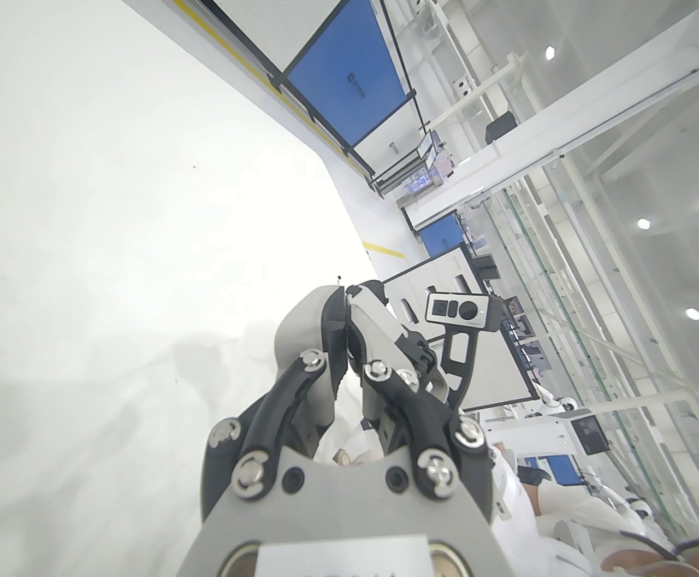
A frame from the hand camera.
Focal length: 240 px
The distance from the camera to the surface at <457, 428> is 7 centimetres.
The camera sees the surface at <628, 203> at a depth of 296 centimetres.
The z-distance from the camera to the surface at <431, 428> is 7 centimetres.
The straight-line distance between the surface at <628, 203> and the surface at <431, 428> is 463 centimetres.
For the surface at <139, 518> versus the surface at <517, 379>, closer to the camera is the surface at <139, 518>.
As for the surface at <206, 170> and the surface at <99, 181>, the farther away is the surface at <206, 170>.
